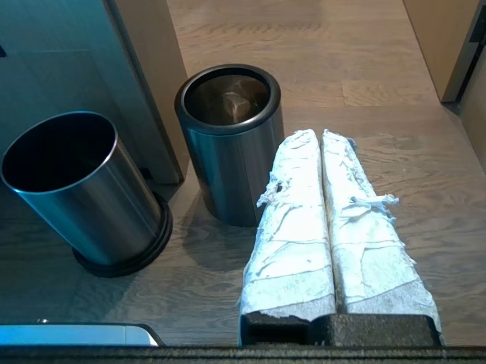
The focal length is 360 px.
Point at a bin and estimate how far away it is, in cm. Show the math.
Pixel: (229, 113)
Edges: (224, 64), (238, 225)
Size in pixels = √((238 − 224)² + (225 − 64)²) = 162 px
Actual size ≈ 36.9 cm
Depth = focal length × actual size ÷ size in pixels = 360 × 36.9 ÷ 162 = 82.0 cm
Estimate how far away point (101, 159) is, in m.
0.788
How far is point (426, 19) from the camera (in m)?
1.255
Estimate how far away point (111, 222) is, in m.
0.696
